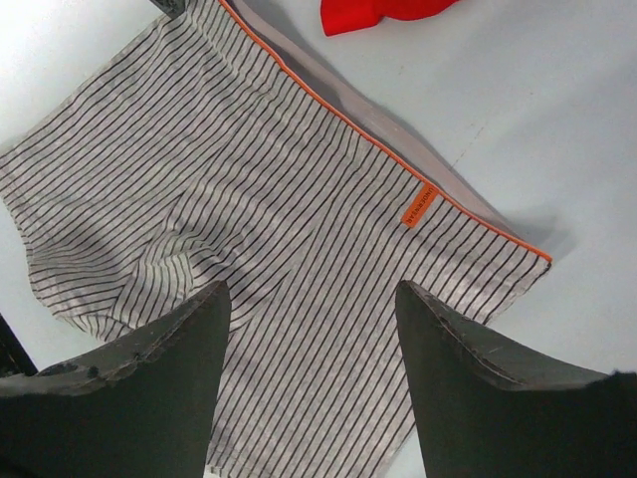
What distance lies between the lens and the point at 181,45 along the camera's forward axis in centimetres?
31.1

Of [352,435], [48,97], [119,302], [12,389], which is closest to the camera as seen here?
[12,389]

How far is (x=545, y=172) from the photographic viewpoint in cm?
26.1

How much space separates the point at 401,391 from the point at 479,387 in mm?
211

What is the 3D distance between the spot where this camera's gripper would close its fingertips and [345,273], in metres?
0.131

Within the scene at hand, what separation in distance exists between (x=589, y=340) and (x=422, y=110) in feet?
0.566

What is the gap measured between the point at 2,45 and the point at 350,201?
1.024ft

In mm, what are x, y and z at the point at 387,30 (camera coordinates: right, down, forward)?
(46, -138, 283)

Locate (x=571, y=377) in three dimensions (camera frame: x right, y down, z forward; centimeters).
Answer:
(4.0, 2.2, 6.7)

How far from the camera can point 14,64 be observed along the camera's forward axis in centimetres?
33.7

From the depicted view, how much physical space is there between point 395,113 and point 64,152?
0.250 m

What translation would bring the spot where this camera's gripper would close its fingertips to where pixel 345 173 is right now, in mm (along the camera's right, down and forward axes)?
(20, -61, 134)

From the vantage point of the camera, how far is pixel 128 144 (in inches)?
12.37

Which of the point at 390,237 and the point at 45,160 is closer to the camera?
the point at 390,237

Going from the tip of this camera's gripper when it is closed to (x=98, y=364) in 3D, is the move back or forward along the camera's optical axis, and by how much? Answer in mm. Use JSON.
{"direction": "back", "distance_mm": 73}

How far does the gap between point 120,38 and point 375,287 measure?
0.265 meters

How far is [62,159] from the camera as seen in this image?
0.324m

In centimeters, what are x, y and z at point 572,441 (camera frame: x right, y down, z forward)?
(3.2, 2.5, 5.3)

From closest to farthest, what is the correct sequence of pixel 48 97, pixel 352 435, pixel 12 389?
pixel 12 389, pixel 352 435, pixel 48 97

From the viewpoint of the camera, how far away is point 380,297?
27.6cm

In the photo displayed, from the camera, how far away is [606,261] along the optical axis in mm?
253

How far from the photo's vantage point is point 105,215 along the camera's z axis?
0.315 meters

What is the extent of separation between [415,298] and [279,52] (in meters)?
0.234

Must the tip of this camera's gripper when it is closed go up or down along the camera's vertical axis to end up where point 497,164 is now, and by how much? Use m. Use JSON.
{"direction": "up", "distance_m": 0.064}

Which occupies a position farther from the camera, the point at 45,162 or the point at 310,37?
the point at 45,162

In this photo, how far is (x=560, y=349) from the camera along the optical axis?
0.836 ft

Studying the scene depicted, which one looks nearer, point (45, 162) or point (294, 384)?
point (294, 384)
